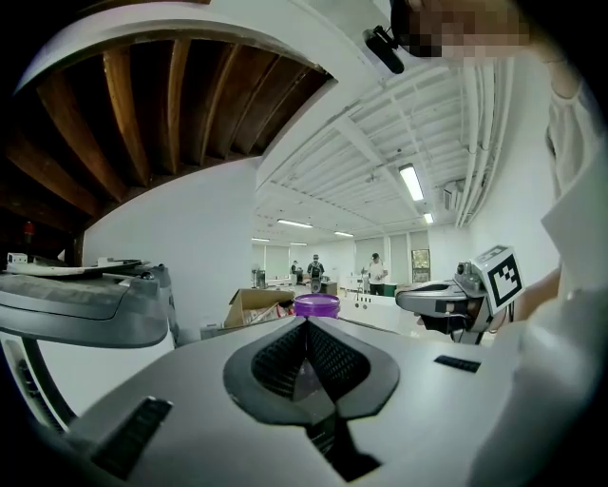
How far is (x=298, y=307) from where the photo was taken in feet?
1.442

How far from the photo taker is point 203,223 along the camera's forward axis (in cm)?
125.2

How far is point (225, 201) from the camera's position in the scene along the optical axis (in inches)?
55.44

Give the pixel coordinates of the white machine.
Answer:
(85, 305)

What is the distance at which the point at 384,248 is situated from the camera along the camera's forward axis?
4771mm

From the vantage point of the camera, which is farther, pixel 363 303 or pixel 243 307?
pixel 363 303

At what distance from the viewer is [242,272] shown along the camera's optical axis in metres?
1.568

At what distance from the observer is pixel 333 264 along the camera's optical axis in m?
5.544

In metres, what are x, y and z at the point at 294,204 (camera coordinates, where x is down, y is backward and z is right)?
(-0.971, -3.400, -0.207)

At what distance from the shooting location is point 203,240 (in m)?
1.256

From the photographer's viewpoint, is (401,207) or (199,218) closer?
(199,218)

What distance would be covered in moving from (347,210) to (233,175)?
10.091ft

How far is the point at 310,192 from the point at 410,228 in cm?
407.9

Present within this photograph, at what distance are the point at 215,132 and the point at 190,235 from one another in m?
0.966

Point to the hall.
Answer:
[377,272]

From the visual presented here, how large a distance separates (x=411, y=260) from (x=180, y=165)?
6.223 metres

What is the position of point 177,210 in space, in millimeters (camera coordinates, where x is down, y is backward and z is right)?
(-319, -1059, -1179)

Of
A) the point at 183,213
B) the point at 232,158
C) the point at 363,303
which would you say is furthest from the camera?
the point at 363,303

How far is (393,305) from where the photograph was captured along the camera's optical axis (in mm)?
2571
